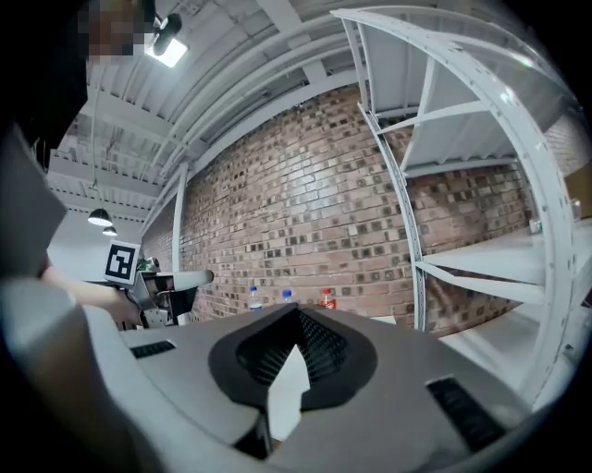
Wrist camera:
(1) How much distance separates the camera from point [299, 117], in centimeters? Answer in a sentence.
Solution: The camera is separated from point [299, 117] by 93.8cm.
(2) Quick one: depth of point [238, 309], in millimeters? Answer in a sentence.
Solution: The distance between the lens and point [238, 309] is 1007mm.
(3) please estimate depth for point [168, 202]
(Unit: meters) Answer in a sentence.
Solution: Along the camera's viewing axis, point [168, 202] is 2.259m out.
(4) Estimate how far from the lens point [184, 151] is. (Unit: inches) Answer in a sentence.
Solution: The distance from the camera to point [184, 151] is 62.5in.
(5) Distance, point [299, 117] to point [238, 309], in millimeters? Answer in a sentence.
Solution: A string stretched from point [299, 117] to point [238, 309] would measure 1636mm.
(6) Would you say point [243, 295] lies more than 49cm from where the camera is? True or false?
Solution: true
